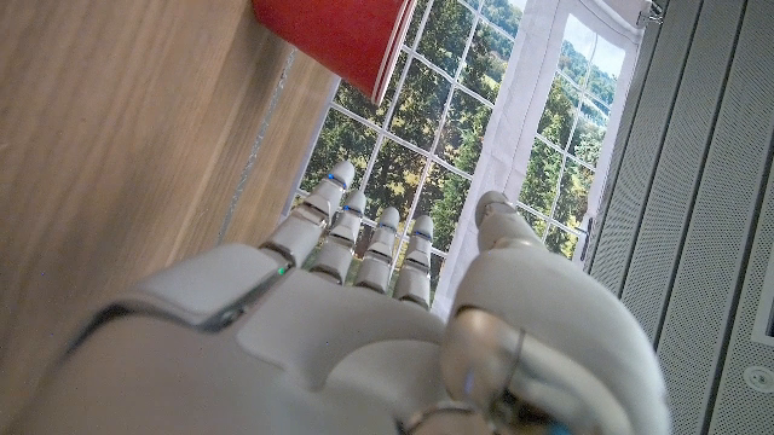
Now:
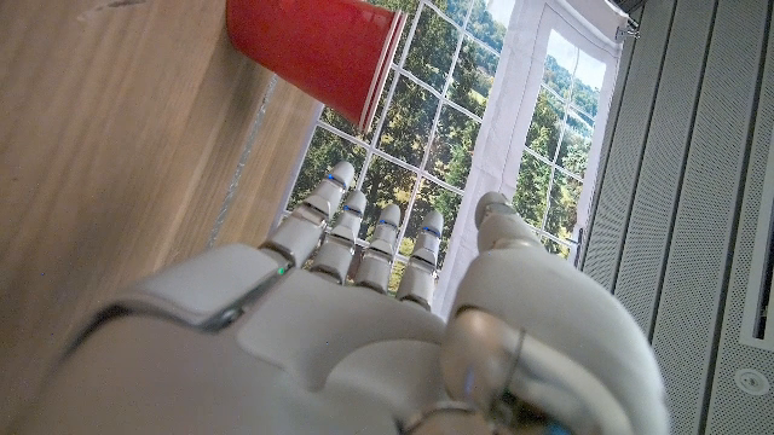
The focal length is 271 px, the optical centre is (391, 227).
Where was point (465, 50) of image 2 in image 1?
[479, 34]
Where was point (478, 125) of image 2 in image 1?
[489, 110]
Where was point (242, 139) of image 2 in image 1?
[261, 112]
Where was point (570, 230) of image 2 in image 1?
[579, 219]
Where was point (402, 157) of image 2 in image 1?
[412, 140]
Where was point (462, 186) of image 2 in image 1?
[471, 171]
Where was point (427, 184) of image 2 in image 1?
[437, 168]
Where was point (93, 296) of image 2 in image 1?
[135, 239]
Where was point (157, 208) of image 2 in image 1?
[188, 167]
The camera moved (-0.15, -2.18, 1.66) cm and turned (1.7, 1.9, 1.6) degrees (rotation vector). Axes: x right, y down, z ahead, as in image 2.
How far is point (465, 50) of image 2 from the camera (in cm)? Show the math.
In image 1: (479, 34)
Lens distortion: small, but non-square pixels can throw off triangulation
Estimated depth: about 73.6 cm
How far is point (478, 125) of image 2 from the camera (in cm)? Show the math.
In image 1: (489, 110)
Lens distortion: small, but non-square pixels can throw off triangulation
Estimated depth: about 73.4 cm
